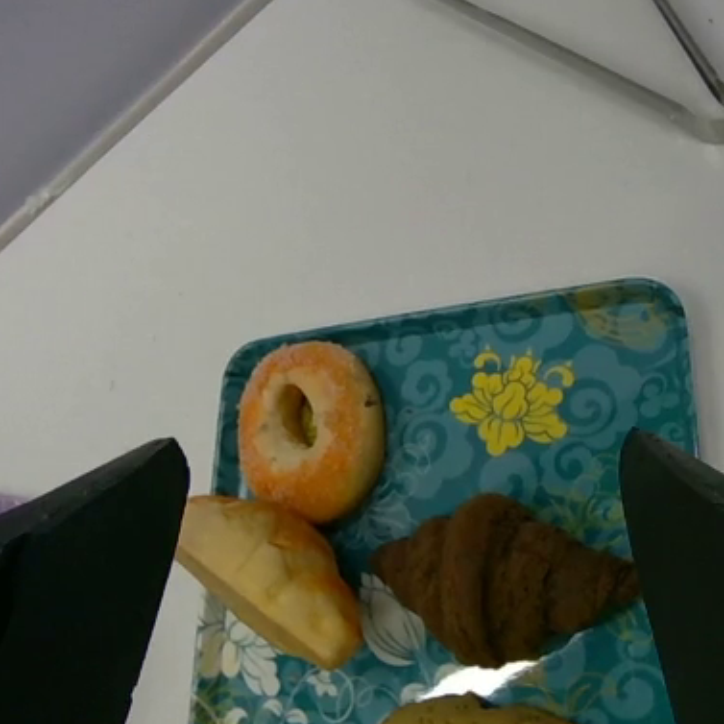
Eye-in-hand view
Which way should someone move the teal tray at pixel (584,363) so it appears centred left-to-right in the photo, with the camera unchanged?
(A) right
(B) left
B
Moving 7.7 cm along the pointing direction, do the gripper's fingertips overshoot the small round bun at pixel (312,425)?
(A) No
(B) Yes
A
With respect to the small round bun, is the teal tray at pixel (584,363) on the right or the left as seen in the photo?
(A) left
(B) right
B
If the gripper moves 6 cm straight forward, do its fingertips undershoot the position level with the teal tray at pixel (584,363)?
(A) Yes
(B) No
A
